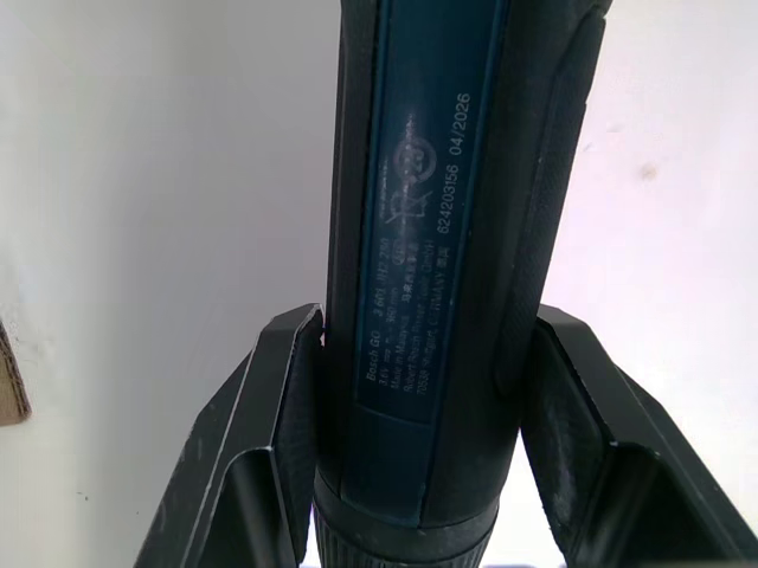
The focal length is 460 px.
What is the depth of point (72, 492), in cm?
15.2
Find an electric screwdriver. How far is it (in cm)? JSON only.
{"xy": [462, 94], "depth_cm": 5.9}
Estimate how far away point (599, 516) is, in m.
0.061
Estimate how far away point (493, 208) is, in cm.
6.3
